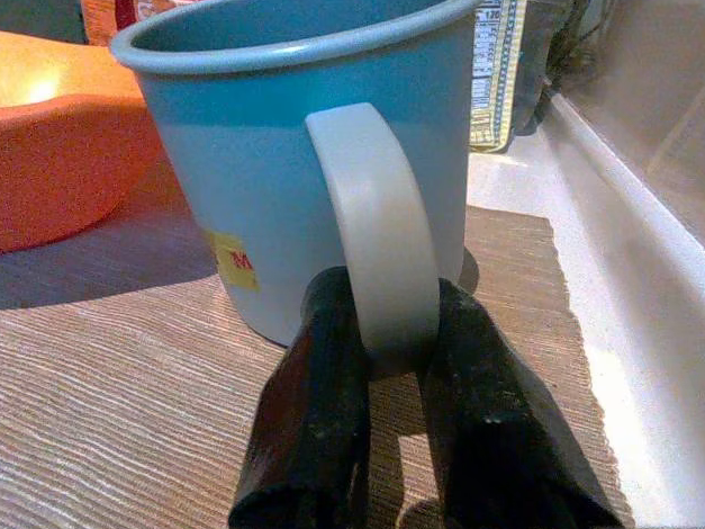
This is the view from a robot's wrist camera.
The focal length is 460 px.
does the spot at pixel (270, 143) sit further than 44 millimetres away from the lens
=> yes
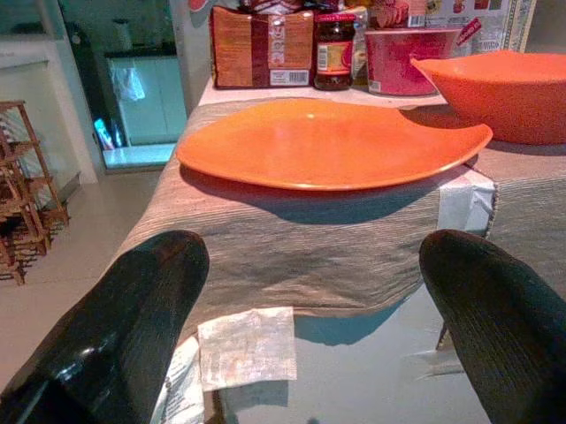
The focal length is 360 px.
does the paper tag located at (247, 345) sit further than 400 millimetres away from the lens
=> no
